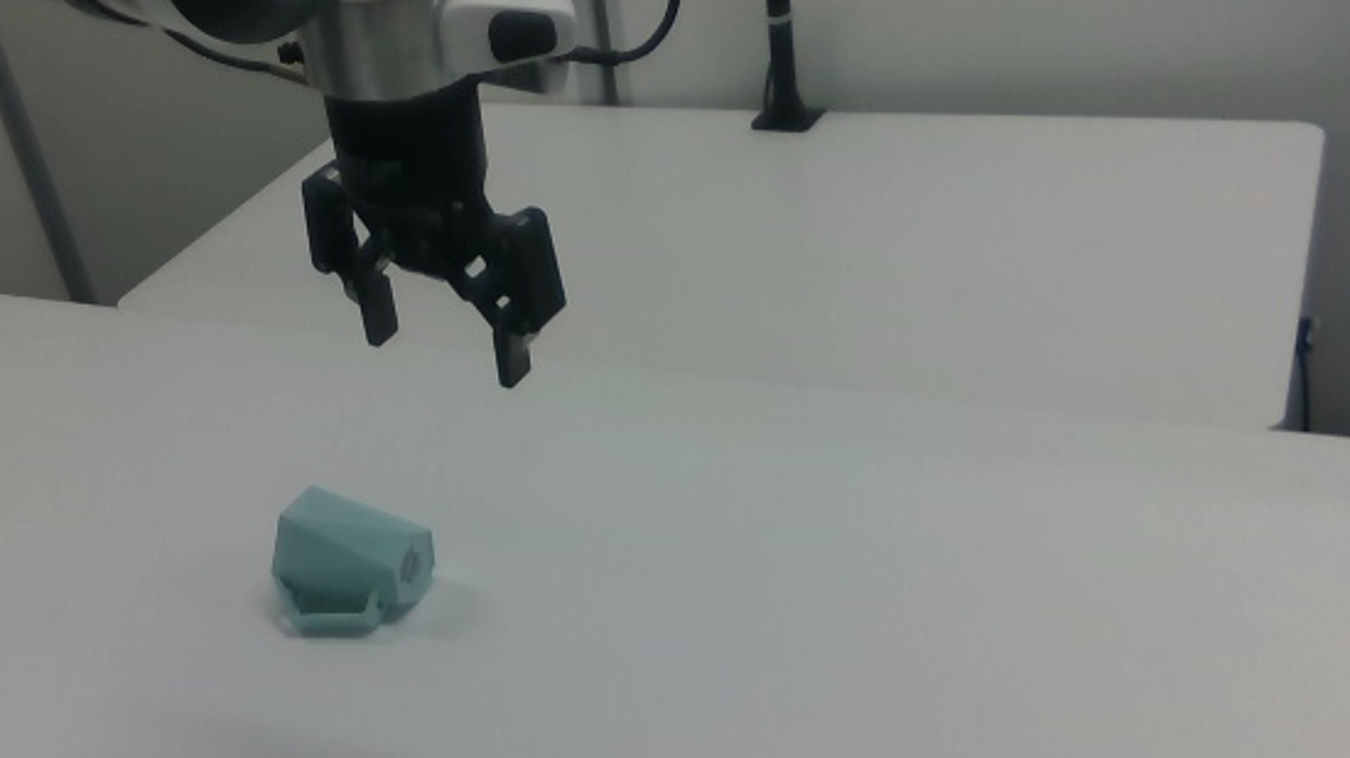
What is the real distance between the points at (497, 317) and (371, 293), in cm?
9.3
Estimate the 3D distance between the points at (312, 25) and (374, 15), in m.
0.032
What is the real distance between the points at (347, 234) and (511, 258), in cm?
13.3
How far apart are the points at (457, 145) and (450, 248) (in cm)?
5.7
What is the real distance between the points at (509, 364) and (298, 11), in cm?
24.0
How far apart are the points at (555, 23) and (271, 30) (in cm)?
14.5
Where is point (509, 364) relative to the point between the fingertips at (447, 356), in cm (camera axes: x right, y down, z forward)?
3.5, 0.6, -3.8
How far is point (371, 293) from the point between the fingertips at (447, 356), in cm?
5.4
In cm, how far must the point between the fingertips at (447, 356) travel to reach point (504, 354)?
5.5
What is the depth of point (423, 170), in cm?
70.9
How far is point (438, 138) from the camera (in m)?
0.704
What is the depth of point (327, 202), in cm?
78.7
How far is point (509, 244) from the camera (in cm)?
72.3
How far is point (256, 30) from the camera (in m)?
0.593
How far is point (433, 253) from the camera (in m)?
0.748
